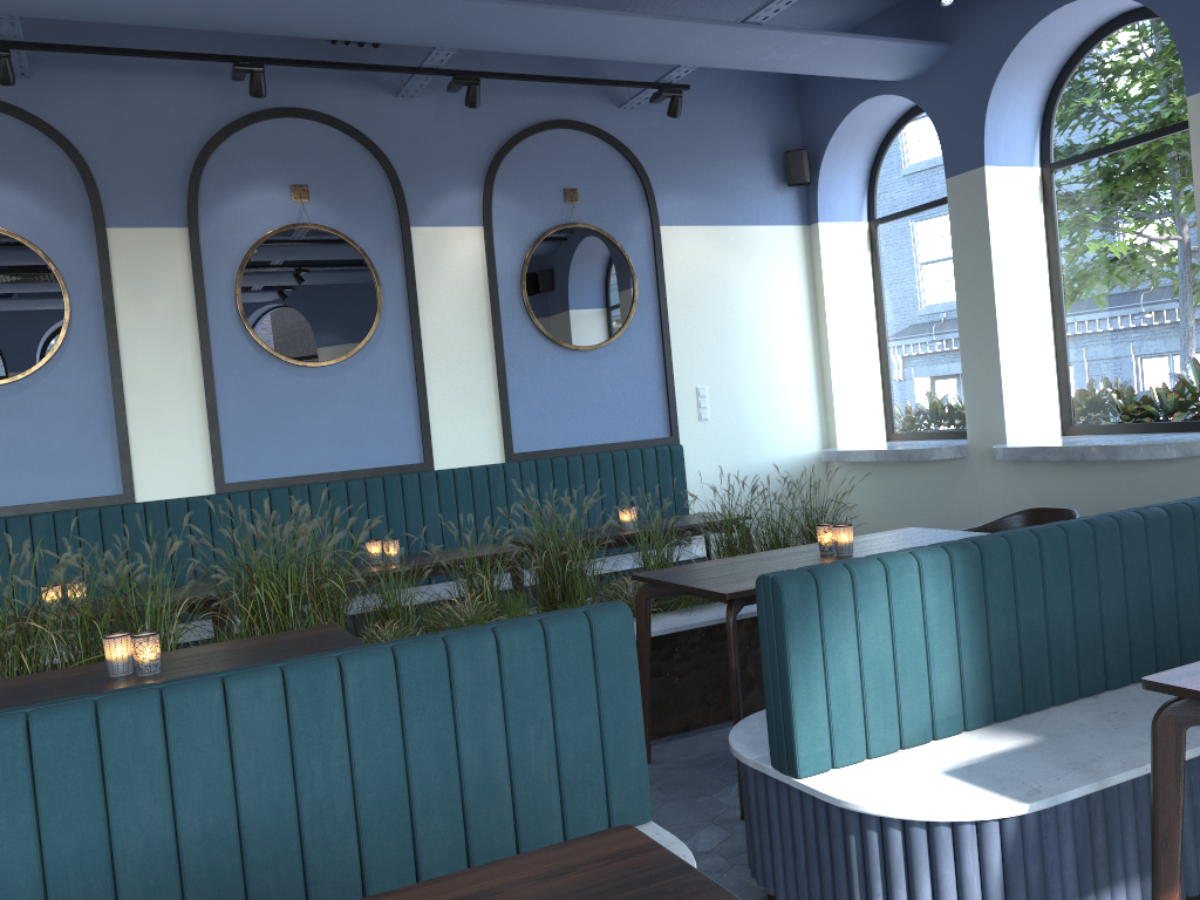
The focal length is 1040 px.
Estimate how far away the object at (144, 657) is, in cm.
303.1
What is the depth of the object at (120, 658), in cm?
305.8
